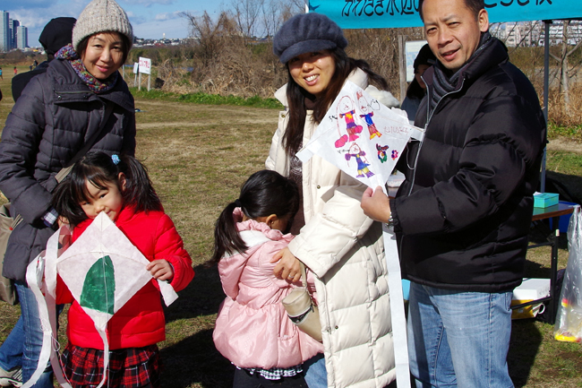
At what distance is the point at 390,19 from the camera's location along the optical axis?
4.26m

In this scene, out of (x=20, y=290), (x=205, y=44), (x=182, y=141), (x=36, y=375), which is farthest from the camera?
(x=205, y=44)

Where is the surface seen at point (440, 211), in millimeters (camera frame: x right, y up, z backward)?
(419, -50, -1619)

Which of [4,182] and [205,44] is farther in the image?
[205,44]

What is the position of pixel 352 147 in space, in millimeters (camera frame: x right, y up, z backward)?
(188, 144, -1753)

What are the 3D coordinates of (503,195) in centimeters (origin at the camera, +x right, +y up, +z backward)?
(60, 0, -162)

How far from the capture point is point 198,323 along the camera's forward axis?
3.97 metres

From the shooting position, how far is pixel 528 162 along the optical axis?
5.44 feet

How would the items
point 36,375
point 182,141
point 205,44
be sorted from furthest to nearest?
point 205,44 → point 182,141 → point 36,375

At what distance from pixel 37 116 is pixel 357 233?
127 cm

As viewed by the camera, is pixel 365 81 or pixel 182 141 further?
pixel 182 141

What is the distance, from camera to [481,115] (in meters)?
1.66

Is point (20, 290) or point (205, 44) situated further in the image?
point (205, 44)

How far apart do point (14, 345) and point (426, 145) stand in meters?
2.44

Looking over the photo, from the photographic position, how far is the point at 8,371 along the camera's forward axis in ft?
10.2

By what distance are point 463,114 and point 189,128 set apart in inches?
485

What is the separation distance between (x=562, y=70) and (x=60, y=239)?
1175cm

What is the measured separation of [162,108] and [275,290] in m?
17.4

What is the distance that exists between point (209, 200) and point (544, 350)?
441 centimetres

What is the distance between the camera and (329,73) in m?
2.07

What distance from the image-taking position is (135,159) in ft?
7.52

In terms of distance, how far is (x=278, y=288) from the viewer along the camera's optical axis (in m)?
2.06

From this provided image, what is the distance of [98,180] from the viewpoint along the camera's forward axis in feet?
6.87
